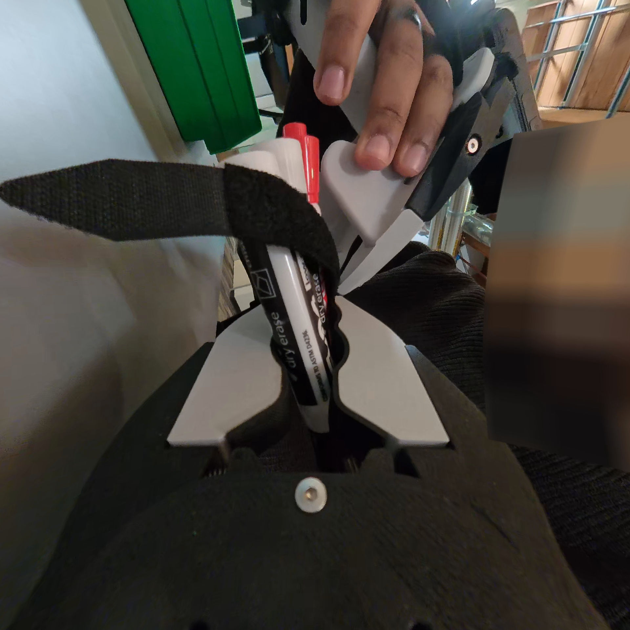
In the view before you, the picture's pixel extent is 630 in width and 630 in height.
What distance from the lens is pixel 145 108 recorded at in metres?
0.245

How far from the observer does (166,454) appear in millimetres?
61

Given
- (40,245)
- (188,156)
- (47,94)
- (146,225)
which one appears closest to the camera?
(146,225)

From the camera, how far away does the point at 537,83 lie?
238.3 cm

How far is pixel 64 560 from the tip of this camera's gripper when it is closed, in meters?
0.119

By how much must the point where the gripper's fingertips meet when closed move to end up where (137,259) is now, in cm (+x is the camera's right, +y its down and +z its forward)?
(-10.9, -2.6, 2.0)

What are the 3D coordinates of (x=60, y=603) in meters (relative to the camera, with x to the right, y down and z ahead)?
(-0.040, 0.045, 0.041)

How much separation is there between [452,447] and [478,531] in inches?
0.73

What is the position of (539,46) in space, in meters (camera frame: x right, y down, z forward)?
(1.970, -2.350, 2.316)

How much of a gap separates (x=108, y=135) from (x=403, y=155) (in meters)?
0.183

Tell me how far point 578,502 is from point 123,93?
1.553 feet

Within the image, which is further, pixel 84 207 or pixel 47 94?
pixel 47 94

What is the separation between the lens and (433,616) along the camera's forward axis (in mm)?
37

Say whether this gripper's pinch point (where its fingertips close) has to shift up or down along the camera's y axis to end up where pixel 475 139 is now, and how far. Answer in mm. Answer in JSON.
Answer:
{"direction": "up", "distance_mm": 71}

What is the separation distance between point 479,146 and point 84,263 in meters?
0.189

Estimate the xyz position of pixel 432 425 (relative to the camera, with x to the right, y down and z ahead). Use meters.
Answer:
(0.030, 0.028, 0.067)

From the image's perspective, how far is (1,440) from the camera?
0.240ft

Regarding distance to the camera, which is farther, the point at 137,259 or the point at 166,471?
the point at 137,259

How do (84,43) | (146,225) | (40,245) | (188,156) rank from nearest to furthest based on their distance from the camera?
1. (146,225)
2. (40,245)
3. (84,43)
4. (188,156)

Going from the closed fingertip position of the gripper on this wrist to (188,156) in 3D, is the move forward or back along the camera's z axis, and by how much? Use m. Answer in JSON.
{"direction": "forward", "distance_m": 0.206}

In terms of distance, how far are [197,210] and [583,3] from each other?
361.5cm

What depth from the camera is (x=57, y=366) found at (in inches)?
3.73

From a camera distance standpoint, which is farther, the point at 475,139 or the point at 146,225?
the point at 475,139

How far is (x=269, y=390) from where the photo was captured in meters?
0.076

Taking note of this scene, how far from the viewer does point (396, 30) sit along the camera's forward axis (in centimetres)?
12.0

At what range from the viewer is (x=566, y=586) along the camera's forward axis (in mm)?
43

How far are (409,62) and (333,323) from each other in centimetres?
12.1
